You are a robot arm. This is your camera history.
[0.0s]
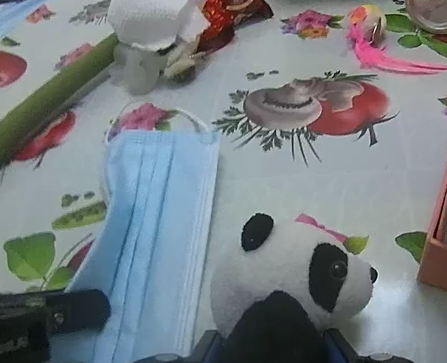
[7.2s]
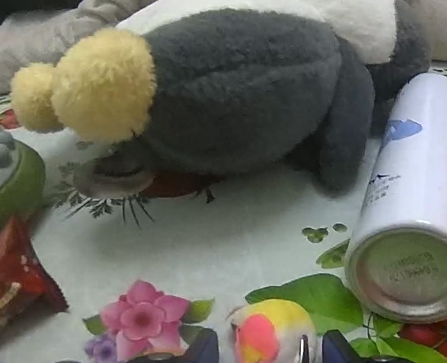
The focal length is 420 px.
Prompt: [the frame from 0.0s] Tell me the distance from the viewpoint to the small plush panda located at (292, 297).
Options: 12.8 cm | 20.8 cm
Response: 12.8 cm

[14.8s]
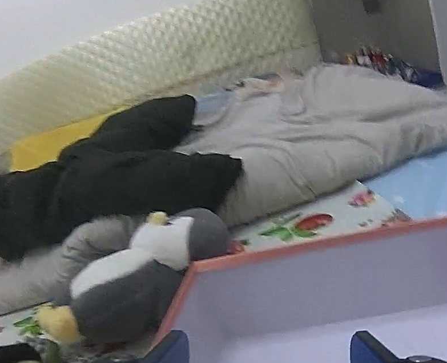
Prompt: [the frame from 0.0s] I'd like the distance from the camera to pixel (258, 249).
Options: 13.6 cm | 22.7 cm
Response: 13.6 cm

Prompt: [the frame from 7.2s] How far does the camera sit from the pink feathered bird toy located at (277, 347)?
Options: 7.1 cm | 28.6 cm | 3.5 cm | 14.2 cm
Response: 14.2 cm

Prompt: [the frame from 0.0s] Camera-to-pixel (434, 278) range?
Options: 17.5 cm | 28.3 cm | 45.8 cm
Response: 17.5 cm

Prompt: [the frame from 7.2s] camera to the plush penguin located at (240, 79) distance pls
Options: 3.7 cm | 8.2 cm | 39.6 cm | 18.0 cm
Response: 18.0 cm

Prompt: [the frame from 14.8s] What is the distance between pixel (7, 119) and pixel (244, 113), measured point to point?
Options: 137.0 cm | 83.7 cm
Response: 137.0 cm

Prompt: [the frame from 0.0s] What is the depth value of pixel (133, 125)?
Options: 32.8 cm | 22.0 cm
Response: 32.8 cm

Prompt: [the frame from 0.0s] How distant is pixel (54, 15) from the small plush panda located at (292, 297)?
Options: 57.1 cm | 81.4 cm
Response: 57.1 cm

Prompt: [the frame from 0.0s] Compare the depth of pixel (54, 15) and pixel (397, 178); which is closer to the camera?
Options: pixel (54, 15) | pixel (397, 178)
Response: pixel (397, 178)

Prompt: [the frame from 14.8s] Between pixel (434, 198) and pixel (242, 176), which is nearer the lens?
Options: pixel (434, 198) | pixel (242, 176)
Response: pixel (434, 198)

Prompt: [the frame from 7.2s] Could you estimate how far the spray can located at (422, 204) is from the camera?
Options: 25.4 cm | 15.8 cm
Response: 15.8 cm

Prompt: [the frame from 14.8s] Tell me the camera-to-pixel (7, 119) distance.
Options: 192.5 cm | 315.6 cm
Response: 192.5 cm

